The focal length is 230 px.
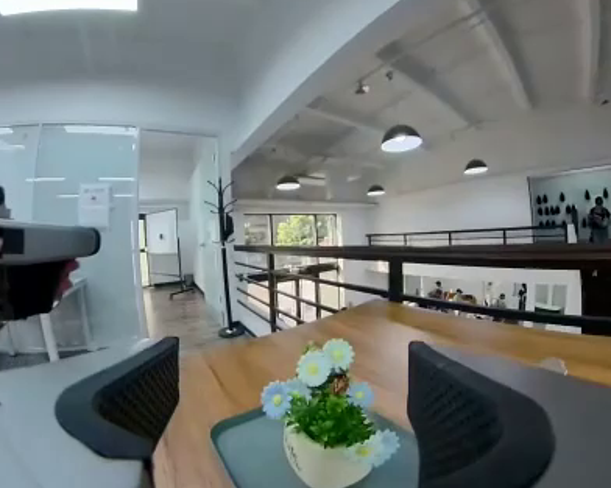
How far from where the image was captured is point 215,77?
255.8cm

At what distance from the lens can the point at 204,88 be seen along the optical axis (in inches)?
98.32

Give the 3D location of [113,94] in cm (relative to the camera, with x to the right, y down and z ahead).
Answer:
(-214.7, -167.6, 186.8)

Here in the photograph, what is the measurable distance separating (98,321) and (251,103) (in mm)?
2913

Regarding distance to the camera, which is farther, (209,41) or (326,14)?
(209,41)

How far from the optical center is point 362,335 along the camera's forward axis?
656 mm

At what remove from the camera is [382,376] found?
44.5 cm

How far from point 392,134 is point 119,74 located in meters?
3.400

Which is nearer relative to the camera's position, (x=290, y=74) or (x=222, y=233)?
(x=290, y=74)

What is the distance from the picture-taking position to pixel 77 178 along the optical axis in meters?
1.751

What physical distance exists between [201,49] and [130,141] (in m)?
1.578

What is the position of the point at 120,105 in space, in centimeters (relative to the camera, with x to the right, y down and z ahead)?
(-205.0, -154.5, 193.8)

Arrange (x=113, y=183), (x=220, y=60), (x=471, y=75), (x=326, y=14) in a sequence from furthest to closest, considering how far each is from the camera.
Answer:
1. (x=471, y=75)
2. (x=220, y=60)
3. (x=113, y=183)
4. (x=326, y=14)

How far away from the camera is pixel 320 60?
4.301 feet

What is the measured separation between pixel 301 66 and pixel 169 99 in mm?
1817

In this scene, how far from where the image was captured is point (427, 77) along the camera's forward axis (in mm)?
3528

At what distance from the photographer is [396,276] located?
1.082 m

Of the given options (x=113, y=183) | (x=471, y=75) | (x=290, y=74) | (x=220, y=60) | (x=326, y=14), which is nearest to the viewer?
(x=326, y=14)

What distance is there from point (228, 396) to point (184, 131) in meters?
2.849

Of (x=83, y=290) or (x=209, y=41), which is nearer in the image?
(x=83, y=290)

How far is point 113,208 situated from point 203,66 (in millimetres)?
2120

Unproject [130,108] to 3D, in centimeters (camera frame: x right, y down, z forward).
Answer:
(-195.7, -151.9, 200.4)

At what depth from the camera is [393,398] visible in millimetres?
372
